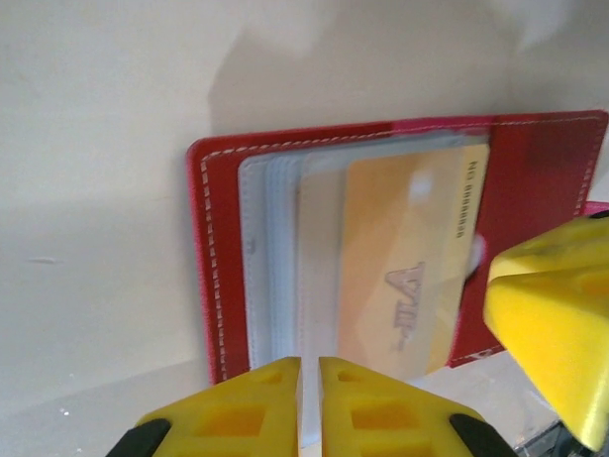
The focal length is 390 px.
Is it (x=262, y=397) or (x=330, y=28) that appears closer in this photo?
(x=262, y=397)

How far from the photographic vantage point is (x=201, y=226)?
8.6cm

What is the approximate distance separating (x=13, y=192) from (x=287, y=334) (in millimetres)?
70

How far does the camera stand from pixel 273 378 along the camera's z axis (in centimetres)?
7.9

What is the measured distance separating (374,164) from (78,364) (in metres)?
0.086

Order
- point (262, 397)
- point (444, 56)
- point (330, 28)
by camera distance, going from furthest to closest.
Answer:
point (444, 56) > point (330, 28) > point (262, 397)

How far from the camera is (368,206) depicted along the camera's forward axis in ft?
0.335

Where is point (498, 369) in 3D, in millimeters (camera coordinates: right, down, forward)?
(105, 76, 208)

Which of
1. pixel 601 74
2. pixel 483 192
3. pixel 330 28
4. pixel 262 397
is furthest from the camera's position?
pixel 601 74

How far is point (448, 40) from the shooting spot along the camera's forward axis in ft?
0.368

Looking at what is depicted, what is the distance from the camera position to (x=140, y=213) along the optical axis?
0.085 m

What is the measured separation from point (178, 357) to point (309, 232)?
48 millimetres

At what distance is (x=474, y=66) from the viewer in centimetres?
12.1

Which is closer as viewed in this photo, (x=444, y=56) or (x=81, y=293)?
(x=81, y=293)

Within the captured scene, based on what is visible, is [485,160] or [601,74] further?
[601,74]

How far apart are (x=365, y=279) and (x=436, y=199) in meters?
0.032

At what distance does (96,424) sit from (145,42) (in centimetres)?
9.1

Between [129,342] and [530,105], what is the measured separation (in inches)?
6.03

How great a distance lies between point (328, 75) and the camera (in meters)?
0.097

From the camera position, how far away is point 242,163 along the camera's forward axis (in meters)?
0.085

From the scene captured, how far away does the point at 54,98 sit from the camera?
70mm

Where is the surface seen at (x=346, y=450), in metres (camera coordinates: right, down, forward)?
(0.006, 0.032, 0.055)

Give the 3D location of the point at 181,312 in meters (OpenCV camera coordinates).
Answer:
(-0.031, 0.021, 0.099)
